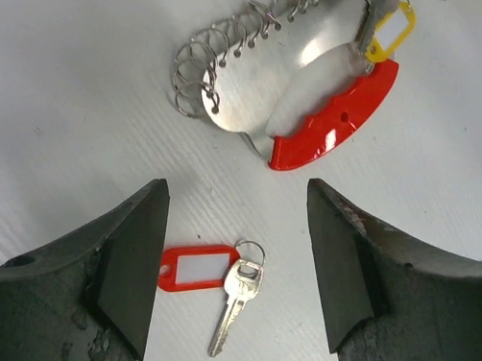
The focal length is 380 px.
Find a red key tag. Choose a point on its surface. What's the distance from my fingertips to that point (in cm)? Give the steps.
Where the fingertips would meet: at (235, 187), depth ≈ 14.9 cm
Red key tag: at (190, 268), depth ≈ 19.1 cm
Forward = object depth − fingertip depth = 19.1 − 14.9 = 4.2 cm
Right of the fingertips ≈ -2.4 cm
Down from the fingertips ≈ 4.7 cm
Straight-line distance = √(forward² + right² + down²) = √(4.2² + (-2.4)² + 4.7²) = 6.7 cm
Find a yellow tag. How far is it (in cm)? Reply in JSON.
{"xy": [393, 29], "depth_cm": 24.2}
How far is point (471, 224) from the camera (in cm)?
30.9
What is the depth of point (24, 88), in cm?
16.1
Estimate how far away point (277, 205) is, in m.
0.22
